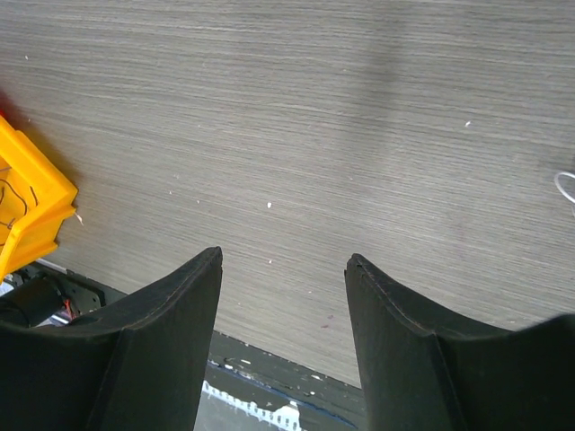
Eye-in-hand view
**Please say distance from gripper finger tip until the yellow plastic bin @ 22,174. Use inches.**
14.8

